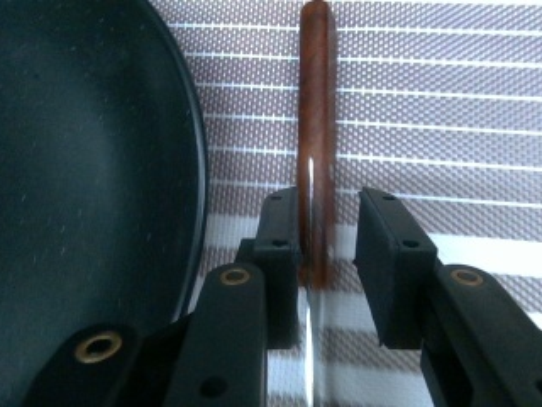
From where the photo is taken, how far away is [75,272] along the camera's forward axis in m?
0.129

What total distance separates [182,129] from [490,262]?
0.356 ft

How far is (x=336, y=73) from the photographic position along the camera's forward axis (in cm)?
13.6

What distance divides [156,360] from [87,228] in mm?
84

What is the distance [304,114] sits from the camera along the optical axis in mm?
108

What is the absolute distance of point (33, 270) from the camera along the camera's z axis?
132 millimetres

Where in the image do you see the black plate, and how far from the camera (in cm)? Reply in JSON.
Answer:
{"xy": [43, 170], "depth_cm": 13.9}

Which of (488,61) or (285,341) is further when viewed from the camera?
(488,61)

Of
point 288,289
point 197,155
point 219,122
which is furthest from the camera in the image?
point 219,122

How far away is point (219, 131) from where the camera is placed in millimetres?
139

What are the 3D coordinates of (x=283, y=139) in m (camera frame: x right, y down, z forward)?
(0.005, -0.023, 0.135)

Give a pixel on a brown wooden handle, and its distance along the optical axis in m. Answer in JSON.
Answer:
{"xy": [315, 102], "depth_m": 0.107}

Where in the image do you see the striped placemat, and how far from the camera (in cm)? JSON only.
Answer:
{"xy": [476, 128], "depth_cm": 12.5}

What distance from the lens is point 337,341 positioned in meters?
0.119

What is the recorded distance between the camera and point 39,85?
0.145 meters

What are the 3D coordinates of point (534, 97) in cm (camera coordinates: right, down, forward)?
(9.3, -3.7, 12.4)

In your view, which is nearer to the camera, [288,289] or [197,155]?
[288,289]

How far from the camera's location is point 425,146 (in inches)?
4.98

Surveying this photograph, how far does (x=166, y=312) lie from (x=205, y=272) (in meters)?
0.026

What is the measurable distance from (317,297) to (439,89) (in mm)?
86
